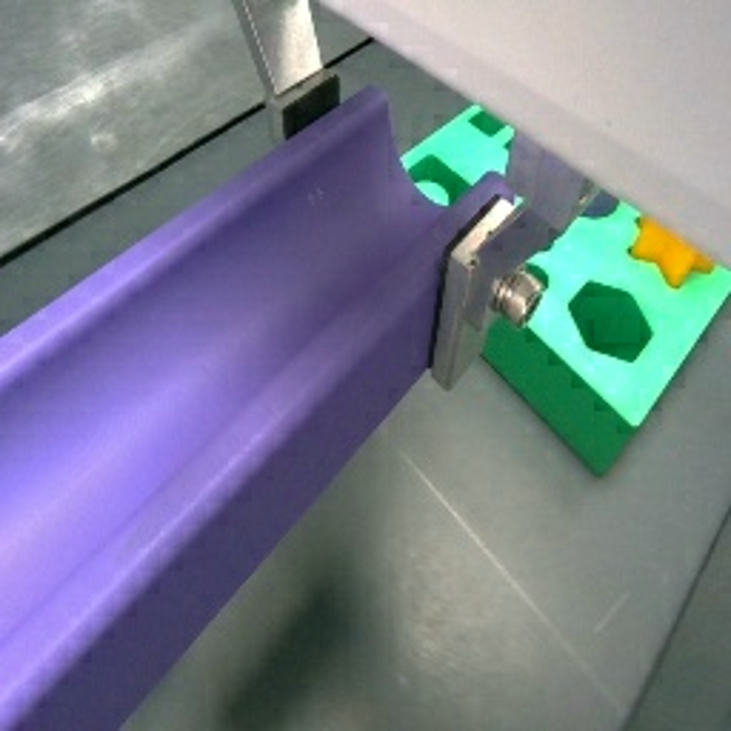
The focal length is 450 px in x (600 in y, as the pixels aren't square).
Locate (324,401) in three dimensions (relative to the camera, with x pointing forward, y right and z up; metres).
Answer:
(0.101, -0.007, -0.006)

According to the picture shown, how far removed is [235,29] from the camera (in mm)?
478

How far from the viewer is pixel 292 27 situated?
0.148m

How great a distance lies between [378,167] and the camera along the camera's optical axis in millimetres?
160

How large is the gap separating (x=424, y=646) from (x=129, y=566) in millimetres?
207

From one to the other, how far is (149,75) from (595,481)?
47.7cm

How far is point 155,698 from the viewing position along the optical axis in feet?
0.782

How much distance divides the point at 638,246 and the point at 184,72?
43.2 cm

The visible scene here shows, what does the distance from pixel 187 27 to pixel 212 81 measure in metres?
0.045

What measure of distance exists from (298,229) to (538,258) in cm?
22.7

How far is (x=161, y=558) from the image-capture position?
0.266 feet

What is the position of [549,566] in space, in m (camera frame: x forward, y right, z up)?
(0.267, 0.116, -0.091)

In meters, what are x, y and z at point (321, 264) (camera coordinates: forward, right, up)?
(0.144, -0.012, 0.025)

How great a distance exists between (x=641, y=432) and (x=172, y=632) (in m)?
0.317

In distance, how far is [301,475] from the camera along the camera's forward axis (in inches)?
4.25

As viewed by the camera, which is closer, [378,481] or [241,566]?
[241,566]

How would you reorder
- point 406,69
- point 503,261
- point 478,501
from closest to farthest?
point 503,261 < point 478,501 < point 406,69

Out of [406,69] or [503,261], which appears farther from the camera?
[406,69]

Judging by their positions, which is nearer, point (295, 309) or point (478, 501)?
point (295, 309)

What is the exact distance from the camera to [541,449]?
302mm

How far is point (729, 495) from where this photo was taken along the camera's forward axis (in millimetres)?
285

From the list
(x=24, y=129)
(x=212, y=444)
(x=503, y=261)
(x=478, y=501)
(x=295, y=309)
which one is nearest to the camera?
(x=212, y=444)

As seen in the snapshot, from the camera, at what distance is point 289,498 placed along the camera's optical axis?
0.109m
